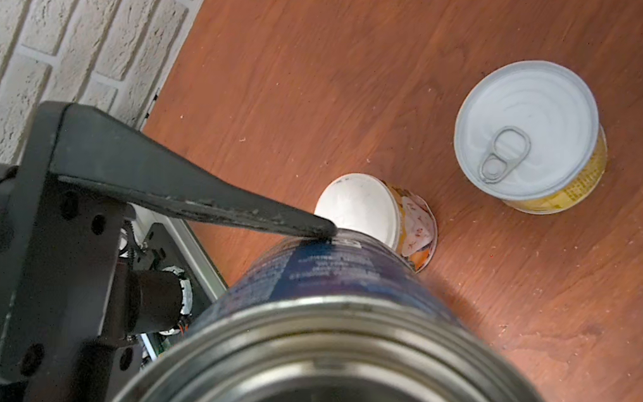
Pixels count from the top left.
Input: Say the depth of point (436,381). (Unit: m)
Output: 0.070 meters
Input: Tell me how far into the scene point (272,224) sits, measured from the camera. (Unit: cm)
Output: 12.6 centimeters
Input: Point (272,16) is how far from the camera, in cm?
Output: 47.3 centimeters
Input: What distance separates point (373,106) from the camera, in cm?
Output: 37.6 centimeters
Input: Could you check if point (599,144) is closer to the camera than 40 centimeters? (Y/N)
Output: Y
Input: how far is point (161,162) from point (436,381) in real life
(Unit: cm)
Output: 8.9 centimeters
